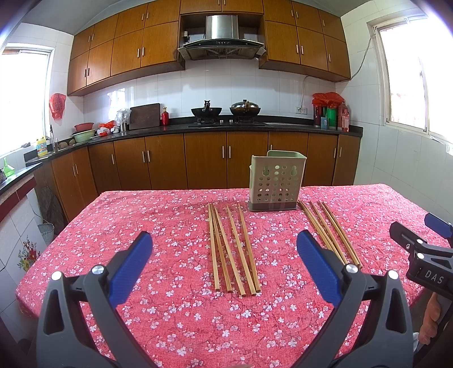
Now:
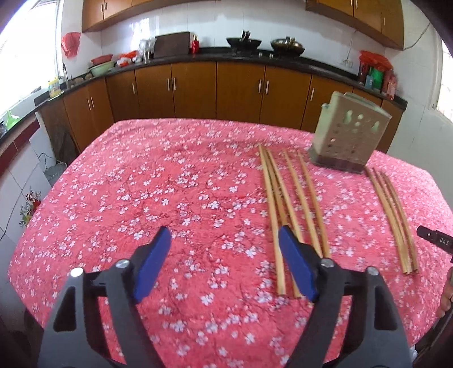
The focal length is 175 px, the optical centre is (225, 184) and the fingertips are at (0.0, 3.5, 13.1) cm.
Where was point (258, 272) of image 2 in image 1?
[202, 278]
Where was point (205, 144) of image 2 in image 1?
[171, 208]
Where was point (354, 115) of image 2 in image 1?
[271, 167]
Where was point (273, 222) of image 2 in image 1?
[212, 251]
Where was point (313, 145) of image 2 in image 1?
[249, 197]
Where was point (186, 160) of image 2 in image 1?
[157, 219]
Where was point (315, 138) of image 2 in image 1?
[250, 192]
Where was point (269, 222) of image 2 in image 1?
[210, 251]
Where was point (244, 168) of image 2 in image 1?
[196, 221]
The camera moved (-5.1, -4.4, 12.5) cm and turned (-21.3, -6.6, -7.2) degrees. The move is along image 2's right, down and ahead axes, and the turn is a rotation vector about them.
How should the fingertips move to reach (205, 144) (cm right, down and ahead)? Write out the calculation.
In image 1: (171, 208)
Lens distortion: too large to triangulate
Depth ≈ 32.2 cm
Right of the camera ≈ -3.7 cm
Down from the camera ≈ -7.6 cm
Offset = (right, down, depth) - fingertips = (-3.7, -7.6, 32.2) - (0.0, 3.5, 13.1) = (-3.7, -11.1, 19.1) cm
If I closed now, would that point be between the fingertips? no
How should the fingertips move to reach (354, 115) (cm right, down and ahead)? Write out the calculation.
In image 1: (271, 167)
Lens distortion: too large to triangulate
Depth ≈ 21.0 cm
Right of the camera ≈ 21.0 cm
Down from the camera ≈ -11.4 cm
Offset = (right, down, depth) - fingertips = (21.0, -11.4, 21.0) - (0.0, 3.5, 13.1) = (21.0, -14.9, 7.9) cm
If I closed now, would that point be between the fingertips? no
